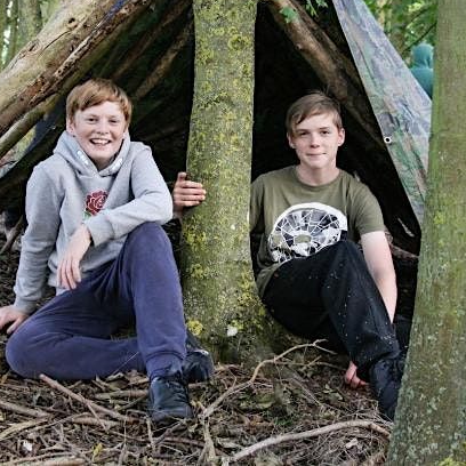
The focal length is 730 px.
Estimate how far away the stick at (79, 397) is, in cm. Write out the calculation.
Edge pixels: (39, 377), (132, 421)
Actual span ~ 34.4 cm
Span in pixels = sqrt((132 - 39)**2 + (421 - 377)**2) = 103 px
Distance from the camera = focal length * actual span / span in pixels = 730 * 34.4 / 103 = 243.8 cm
